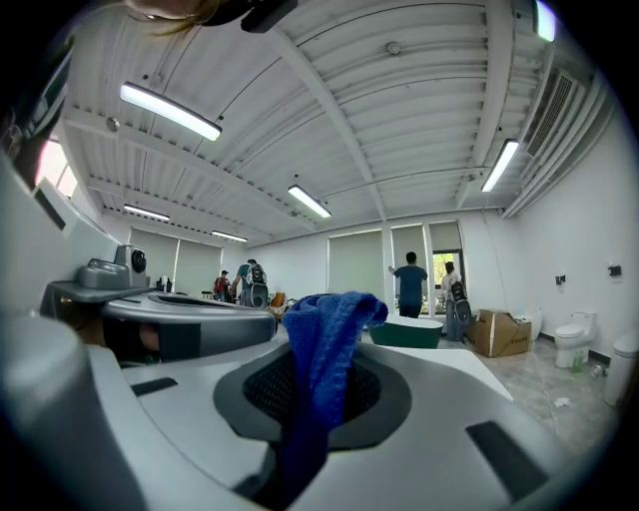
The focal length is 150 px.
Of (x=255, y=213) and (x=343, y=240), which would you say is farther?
(x=343, y=240)

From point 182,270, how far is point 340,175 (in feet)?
16.850

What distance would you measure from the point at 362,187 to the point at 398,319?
223.9 centimetres

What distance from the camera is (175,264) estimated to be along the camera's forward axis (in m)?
3.690

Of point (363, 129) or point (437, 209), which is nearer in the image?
point (363, 129)

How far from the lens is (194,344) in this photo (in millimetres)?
61

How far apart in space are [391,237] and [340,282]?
1.802m

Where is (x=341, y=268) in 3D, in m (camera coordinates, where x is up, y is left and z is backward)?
(-0.123, -0.709, -4.133)

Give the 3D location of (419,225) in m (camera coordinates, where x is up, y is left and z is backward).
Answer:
(0.977, -2.558, -3.261)

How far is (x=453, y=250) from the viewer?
2.801 metres

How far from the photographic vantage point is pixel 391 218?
11.109 ft

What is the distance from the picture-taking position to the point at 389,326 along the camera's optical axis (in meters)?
1.982

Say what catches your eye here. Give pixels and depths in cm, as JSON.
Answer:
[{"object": "cloth", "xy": [324, 340], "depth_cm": 7.7}]

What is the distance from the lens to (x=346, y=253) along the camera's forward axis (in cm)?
412.8

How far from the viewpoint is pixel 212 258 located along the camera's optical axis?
4.673m

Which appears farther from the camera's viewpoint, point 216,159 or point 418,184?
point 418,184

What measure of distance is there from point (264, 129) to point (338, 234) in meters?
3.145

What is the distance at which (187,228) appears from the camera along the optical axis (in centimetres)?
395.0
